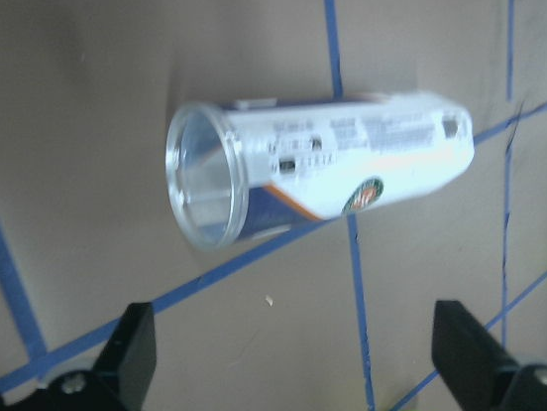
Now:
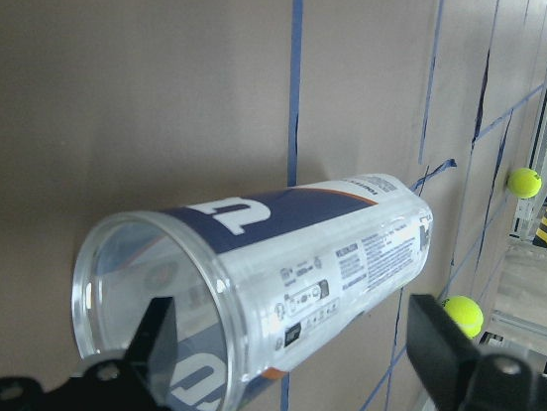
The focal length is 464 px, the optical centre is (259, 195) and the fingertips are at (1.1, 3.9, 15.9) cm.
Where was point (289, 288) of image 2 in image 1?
[280, 133]
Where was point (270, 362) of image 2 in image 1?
[268, 180]
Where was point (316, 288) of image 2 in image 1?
[309, 140]
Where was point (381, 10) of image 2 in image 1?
out of view
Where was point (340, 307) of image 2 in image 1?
[337, 162]
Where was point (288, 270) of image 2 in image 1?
[280, 124]
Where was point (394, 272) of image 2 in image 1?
[409, 148]
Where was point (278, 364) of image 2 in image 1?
[281, 187]
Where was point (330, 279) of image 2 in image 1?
[323, 135]
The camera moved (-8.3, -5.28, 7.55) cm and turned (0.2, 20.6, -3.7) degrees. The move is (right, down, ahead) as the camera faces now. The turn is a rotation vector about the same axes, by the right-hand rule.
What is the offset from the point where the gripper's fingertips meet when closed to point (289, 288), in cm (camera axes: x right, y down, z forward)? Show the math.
Same point in image 1: (280, 133)
Lens distortion: small
Corrected for the turn = (280, 133) rotated by (-0.2, -20.6, 3.7) degrees = (113, 128)
Disparity in x = 113 - 289 = -176 px
Pixels from centre = 113 - 259 = -146 px
Depth = (focal length * move right - pixels from centre * move ahead) / disparity = (464 * (-8.3) - (-146) * 7.55) / (-176) = (-3851.2 - (-1102.3)) / (-176) = -2748.9 / (-176) = 15.6 cm
Right of the camera = (x - centre x) * depth / focal length = (289 - 259) * 15.6 / 464 = 1.0 cm
Down from the camera = (y - centre y) * depth / focal length = (288 - 195) * 15.6 / 464 = 3.1 cm
From the fingertips = (right, down, depth) - fingertips = (1.0, 3.1, 15.6) - (1.1, 3.9, 15.9) = (-0.1, -0.8, -0.3) cm
Between the fingers? yes
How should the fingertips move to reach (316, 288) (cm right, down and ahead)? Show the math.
Same point in image 1: (309, 140)
Lens distortion: small
Corrected for the turn = (309, 140) rotated by (-0.2, -20.6, 3.7) degrees = (143, 138)
Disparity in x = 143 - 316 = -173 px
Pixels from centre = 143 - 259 = -116 px
Depth = (focal length * move right - pixels from centre * move ahead) / disparity = (464 * (-8.3) - (-116) * 7.55) / (-173) = (-3851.2 - (-875.8)) / (-173) = -2975.4 / (-173) = 17.2 cm
Right of the camera = (x - centre x) * depth / focal length = (316 - 259) * 17.2 / 464 = 2.1 cm
Down from the camera = (y - centre y) * depth / focal length = (288 - 195) * 17.2 / 464 = 3.4 cm
From the fingertips = (right, down, depth) - fingertips = (2.1, 3.4, 17.2) - (1.1, 3.9, 15.9) = (1.0, -0.5, 1.3) cm
Between the fingers? maybe
